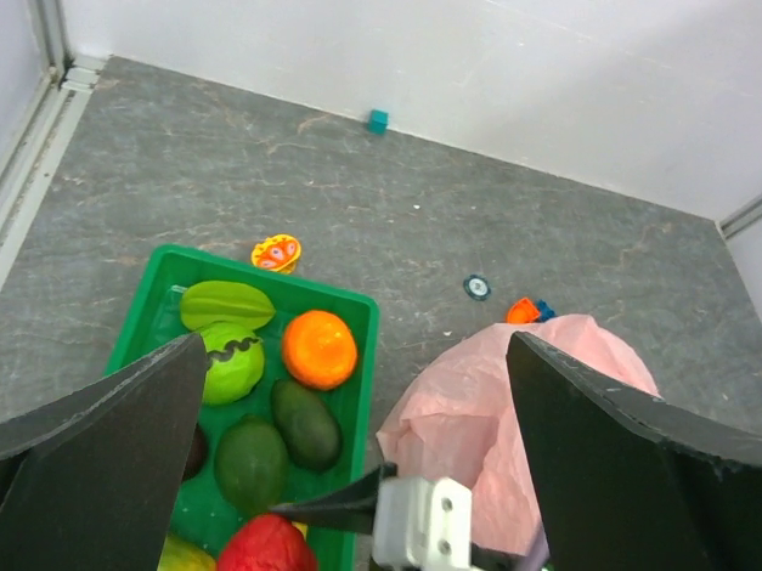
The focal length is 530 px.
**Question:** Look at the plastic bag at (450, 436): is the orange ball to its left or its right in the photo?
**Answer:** left

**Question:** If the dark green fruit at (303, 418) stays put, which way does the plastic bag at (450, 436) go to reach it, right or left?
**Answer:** left

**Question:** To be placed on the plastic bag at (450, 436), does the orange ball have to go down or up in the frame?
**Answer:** down

